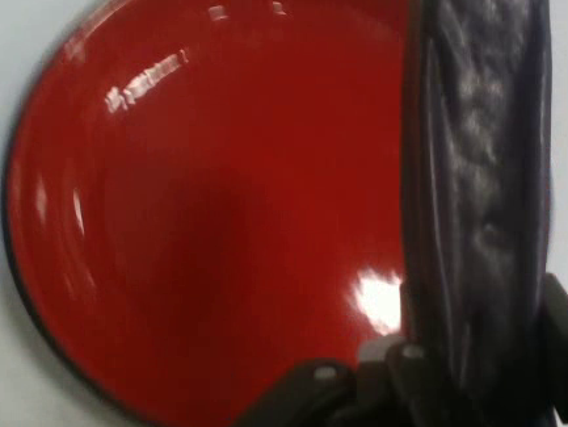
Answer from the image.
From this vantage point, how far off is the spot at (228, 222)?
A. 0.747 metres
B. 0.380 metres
B.
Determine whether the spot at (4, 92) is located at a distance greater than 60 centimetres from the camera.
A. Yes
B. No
B.
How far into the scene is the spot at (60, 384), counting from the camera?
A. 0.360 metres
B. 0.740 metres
A.
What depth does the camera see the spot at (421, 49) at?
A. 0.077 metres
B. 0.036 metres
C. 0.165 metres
C.
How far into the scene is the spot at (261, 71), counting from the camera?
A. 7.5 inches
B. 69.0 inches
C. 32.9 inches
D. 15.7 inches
D.
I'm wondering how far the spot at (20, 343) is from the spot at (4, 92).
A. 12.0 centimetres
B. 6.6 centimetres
A.
